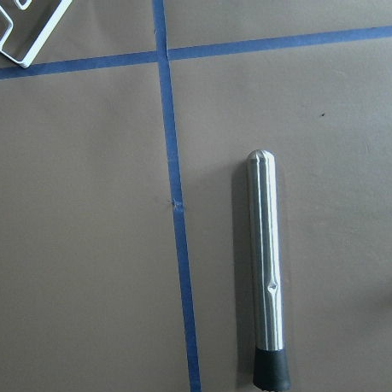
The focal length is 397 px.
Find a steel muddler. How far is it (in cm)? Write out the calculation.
Position in the image: (268, 282)
Edges: (265, 150), (271, 391)
Size in pixels = √((271 - 265)² + (391 - 150)²) = 241 px
Physical size ≈ 20.7 cm
Depth = focal length × physical size / size in pixels = 397 × 20.7 / 241 = 34.1 cm
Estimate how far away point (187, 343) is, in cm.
36.6
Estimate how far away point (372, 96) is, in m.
0.35
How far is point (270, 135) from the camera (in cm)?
35.5
